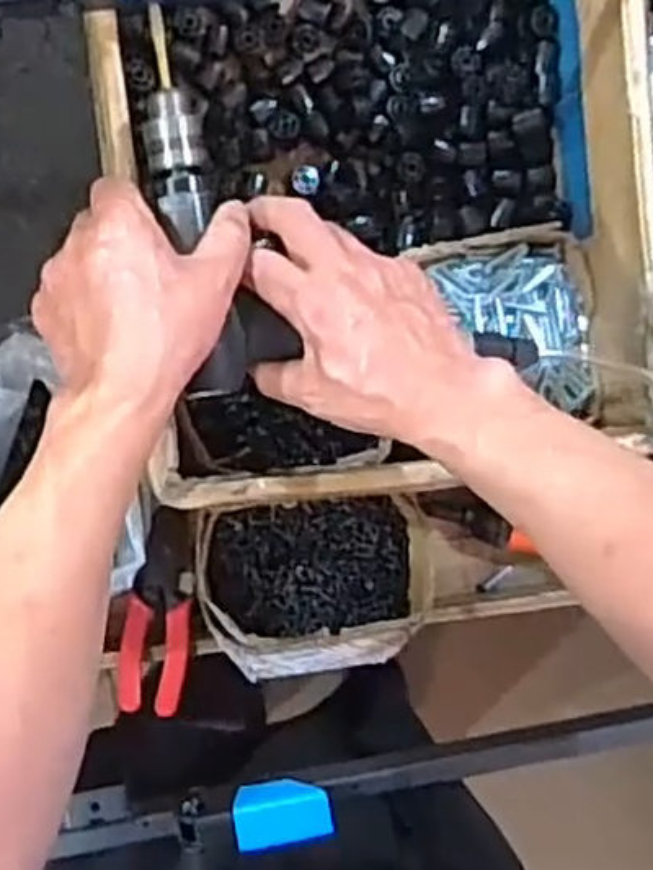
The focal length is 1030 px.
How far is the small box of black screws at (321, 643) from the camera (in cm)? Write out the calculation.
Edges: (197, 590), (434, 590)
Actual span parallel to the image plane ≈ 18.3 cm
Span in the image = 434 − 197 = 237 px
Distance = focal length × actual span ÷ span in the image = 1030 × 18.3 ÷ 237 = 79.5 cm
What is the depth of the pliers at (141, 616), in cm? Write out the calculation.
Edges: (160, 506), (137, 712)
Actual span parallel to the image plane ≈ 16.5 cm
Span in the image = √((160 − 137)² + (712 − 506)²) = 207 px
Distance = focal length × actual span ÷ span in the image = 1030 × 16.5 ÷ 207 = 82.1 cm
